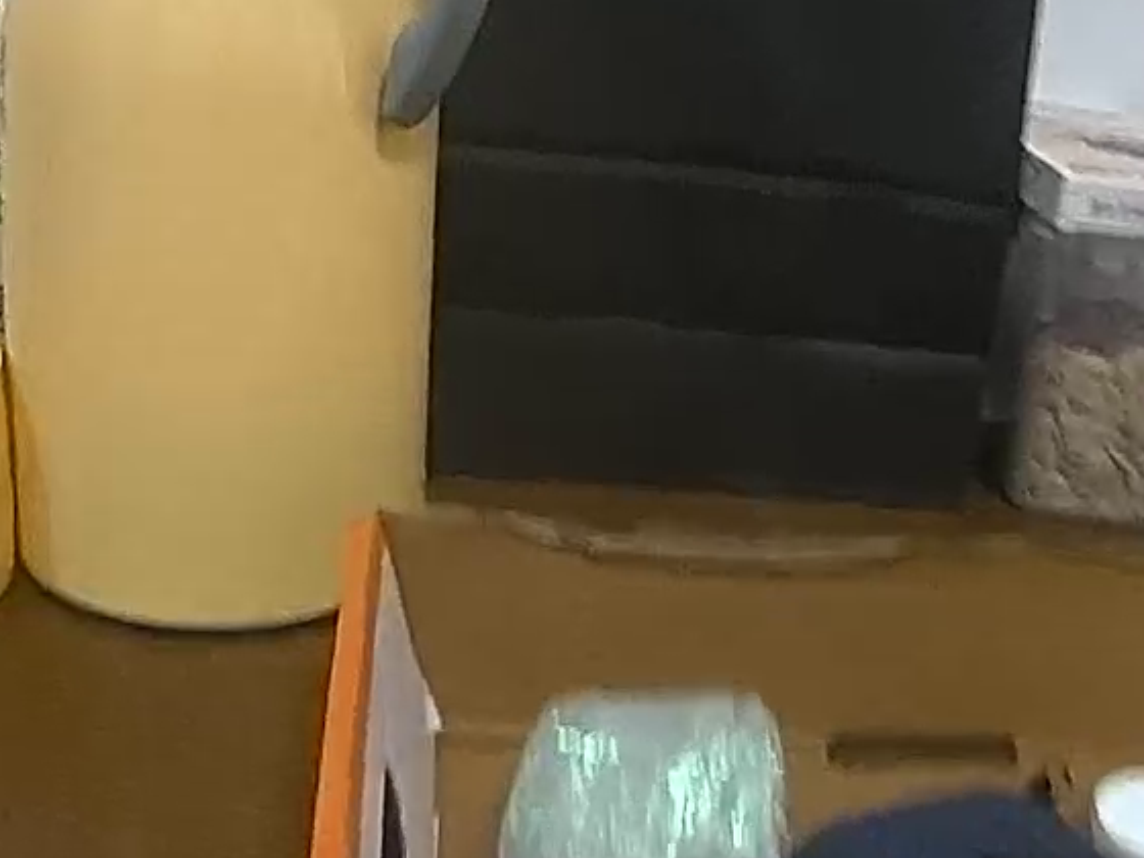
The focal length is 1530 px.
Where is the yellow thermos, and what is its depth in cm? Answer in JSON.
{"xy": [227, 193], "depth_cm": 42.2}
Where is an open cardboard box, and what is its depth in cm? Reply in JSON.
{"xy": [360, 763], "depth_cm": 29.3}
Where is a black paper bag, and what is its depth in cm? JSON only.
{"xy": [736, 70], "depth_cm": 54.7}
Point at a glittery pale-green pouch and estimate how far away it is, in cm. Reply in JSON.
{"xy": [648, 812], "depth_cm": 31.7}
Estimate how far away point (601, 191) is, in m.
0.566
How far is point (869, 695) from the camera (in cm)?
41.9
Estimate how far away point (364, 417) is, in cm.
47.1
